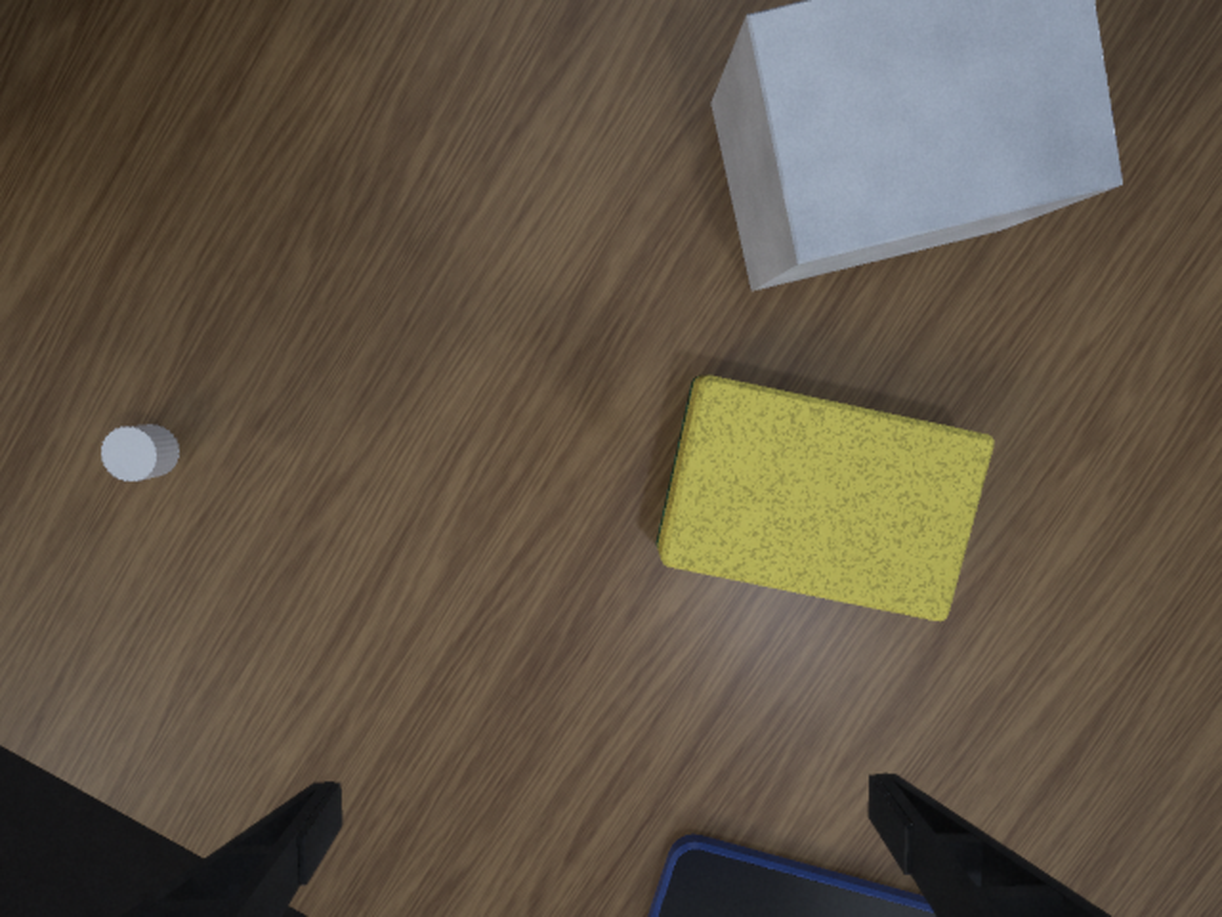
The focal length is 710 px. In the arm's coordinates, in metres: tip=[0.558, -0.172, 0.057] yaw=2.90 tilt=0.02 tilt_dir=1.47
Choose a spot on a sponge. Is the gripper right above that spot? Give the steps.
Sponge: pixel (821, 497)
Spot straight below the gripper: (602, 573)
Gap right in the picture: about 0.077 m
Gap up in the picture: about 0.033 m
Picture right, in the arm's axes = (cos(yaw), sin(yaw)) = (cos(2.90), sin(2.90)) = (-0.971, 0.239)
Picture up, in the arm's axes = (-sin(yaw), cos(yaw)) = (-0.239, -0.971)
Move = gap right * picture right + gap up * picture up = 0.077 * (-0.971, 0.239) + 0.033 * (-0.239, -0.971) = (-0.083, -0.014) m
Goal = tip + move = (0.558, -0.172) + (-0.083, -0.014) = (0.475, -0.186) m
Length of the move = sqrt((-0.083)^2 + (-0.014)^2) = 0.084 m
Lined up (within 0.02 m)? 0.084 >= 0.02, so no
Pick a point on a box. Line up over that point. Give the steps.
Box: pixel (907, 127)
Spot straight below the gripper: (602, 573)
Gap right in the picture: about 0.087 m
Gap up in the picture: about 0.145 m
Picture right, in the arm's axes = (cos(yaw), sin(yaw)) = (cos(2.90), sin(2.90)) = (-0.971, 0.239)
Picture up, in the arm's axes = (-sin(yaw), cos(yaw)) = (-0.239, -0.971)
Move = gap right * picture right + gap up * picture up = 0.087 * (-0.971, 0.239) + 0.145 * (-0.239, -0.971) = (-0.119, -0.120) m
Goal = tip + move = (0.558, -0.172) + (-0.119, -0.120) = (0.439, -0.292) m
Length of the move = sqrt((-0.119)^2 + (-0.120)^2) = 0.169 m
Lined up already (within 0.02 m)? 0.169 >= 0.02, so no
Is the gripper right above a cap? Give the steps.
Cap: pixel (140, 451)
Spot straight below the gripper: (602, 573)
Gap right in the picture: about -0.167 m
Gap up in the picture: about 0.051 m
Picture right, in the arm's axes = (cos(yaw), sin(yaw)) = (cos(2.90), sin(2.90)) = (-0.971, 0.239)
Picture up, in the arm's axes = (-sin(yaw), cos(yaw)) = (-0.239, -0.971)
Move = gap right * picture right + gap up * picture up = -0.167 * (-0.971, 0.239) + 0.051 * (-0.239, -0.971) = (0.150, -0.089) m
Goal = tip + move = (0.558, -0.172) + (0.150, -0.089) = (0.708, -0.261) m
Length of the move = sqrt(0.150^2 + (-0.089)^2) = 0.174 m
Lined up (within 0.02 m)? 0.174 >= 0.02, so no
